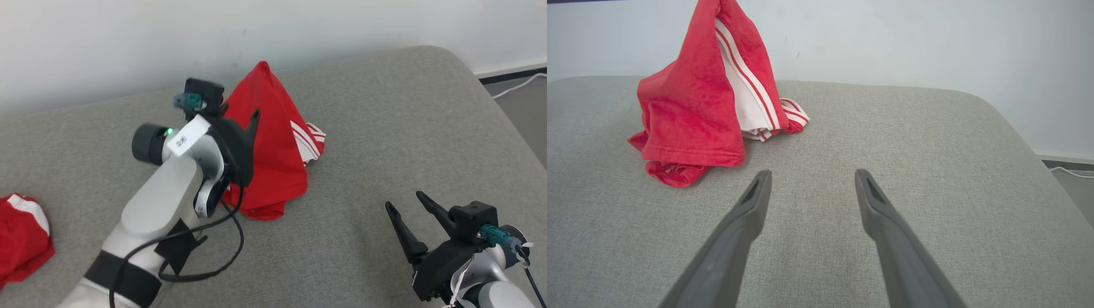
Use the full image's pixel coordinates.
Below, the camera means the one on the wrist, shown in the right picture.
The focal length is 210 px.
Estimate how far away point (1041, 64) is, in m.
0.49
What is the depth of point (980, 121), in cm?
35.8
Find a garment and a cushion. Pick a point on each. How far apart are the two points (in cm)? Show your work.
Garment: pixel (688, 115), depth ≈ 22.5 cm
Cushion: pixel (910, 136), depth ≈ 30.7 cm
Offset across the image ≈ 27.7 cm
Depth offset = 30.7 − 22.5 = 8.2 cm
Total distance = √(offset across the image² + depth offset²) = √(27.7² + 8.2²) = 28.9 cm
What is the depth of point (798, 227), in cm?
21.0
